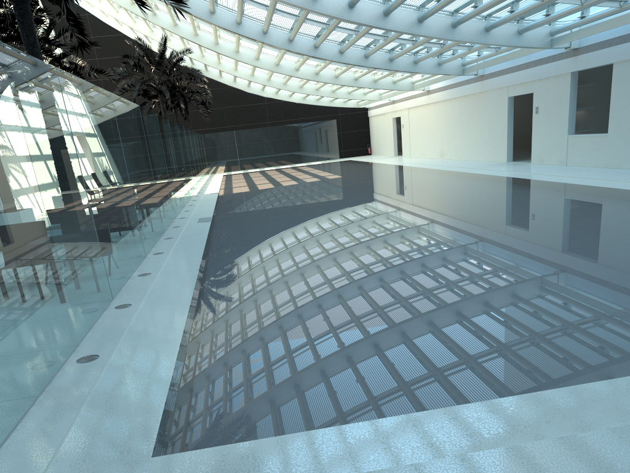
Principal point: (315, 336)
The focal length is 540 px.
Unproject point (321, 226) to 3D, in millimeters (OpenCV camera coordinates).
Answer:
(129, -2188, 10731)

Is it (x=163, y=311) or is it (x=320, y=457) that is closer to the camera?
(x=320, y=457)

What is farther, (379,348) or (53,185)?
(53,185)

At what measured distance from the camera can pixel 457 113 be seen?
939 inches

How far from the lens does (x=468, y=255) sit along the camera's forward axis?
23.5ft

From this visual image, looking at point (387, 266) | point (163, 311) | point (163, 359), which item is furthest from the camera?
point (387, 266)

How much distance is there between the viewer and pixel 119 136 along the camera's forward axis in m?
8.64

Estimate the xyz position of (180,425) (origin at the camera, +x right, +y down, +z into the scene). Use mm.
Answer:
(-889, 587, 3548)

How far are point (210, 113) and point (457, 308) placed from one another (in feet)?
110

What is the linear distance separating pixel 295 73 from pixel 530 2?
14.3 m

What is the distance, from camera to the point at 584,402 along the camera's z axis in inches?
128

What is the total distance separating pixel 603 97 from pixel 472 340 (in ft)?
57.1

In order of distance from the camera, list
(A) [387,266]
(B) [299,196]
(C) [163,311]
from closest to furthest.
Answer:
(C) [163,311] → (A) [387,266] → (B) [299,196]

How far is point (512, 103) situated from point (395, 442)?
1989 cm

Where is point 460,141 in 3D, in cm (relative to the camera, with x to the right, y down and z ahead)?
(650, -871, 2396)

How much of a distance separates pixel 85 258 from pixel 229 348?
88.0 inches

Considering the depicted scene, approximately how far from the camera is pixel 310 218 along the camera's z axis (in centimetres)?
1196

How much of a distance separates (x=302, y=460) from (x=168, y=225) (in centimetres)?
1094

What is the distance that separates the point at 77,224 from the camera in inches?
226

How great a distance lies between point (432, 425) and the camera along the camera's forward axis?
318cm

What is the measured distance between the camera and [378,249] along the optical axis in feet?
26.6

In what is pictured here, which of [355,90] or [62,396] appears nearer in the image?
[62,396]

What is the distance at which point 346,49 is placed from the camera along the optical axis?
1906 centimetres
